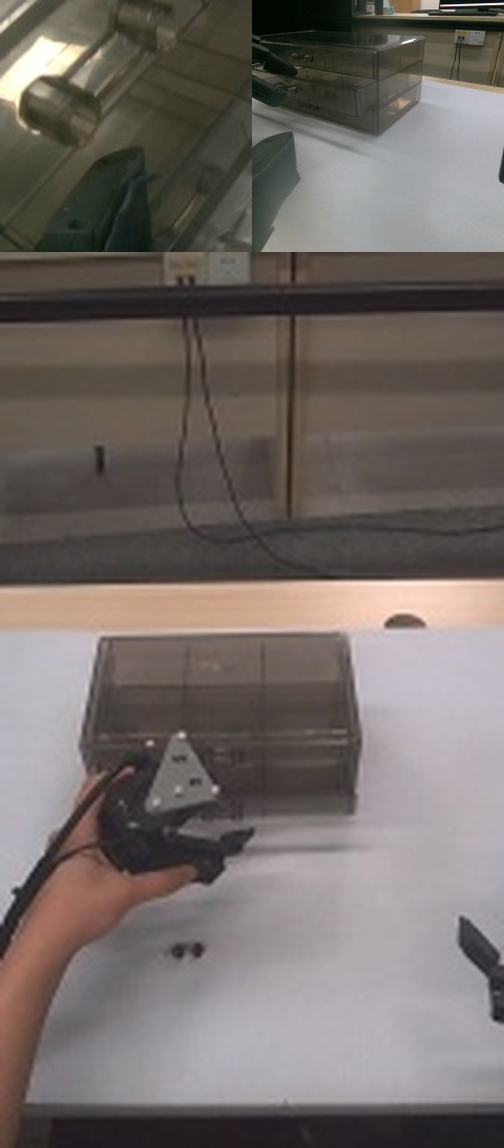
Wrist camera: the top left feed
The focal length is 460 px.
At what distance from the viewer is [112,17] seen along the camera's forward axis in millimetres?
95

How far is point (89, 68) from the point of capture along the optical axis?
0.299ft

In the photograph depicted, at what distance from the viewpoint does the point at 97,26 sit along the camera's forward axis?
0.095 m

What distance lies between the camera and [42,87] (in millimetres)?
88

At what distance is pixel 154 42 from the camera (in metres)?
0.092

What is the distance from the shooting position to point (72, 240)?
0.069 metres

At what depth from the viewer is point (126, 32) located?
0.094m

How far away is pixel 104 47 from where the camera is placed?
0.306 feet
